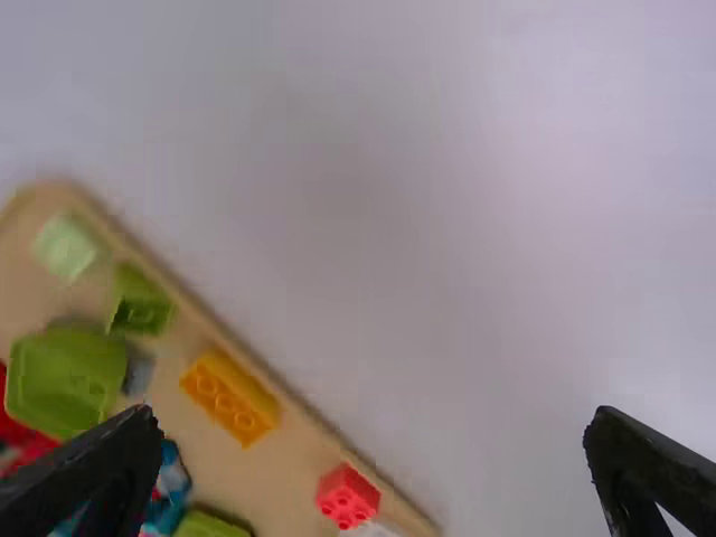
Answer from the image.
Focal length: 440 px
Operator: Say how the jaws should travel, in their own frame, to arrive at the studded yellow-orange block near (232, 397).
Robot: 8.4 centimetres left, 11.4 centimetres down, 13.6 centimetres forward.
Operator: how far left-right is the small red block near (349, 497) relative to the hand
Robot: 1.2 centimetres left.
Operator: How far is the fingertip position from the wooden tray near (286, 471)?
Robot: Roughly 25.1 centimetres.
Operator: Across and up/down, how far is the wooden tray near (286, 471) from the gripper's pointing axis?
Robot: 5.9 centimetres left, 19.4 centimetres down.
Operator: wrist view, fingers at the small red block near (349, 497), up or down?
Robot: Down.
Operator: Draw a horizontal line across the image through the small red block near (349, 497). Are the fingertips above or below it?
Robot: Above.
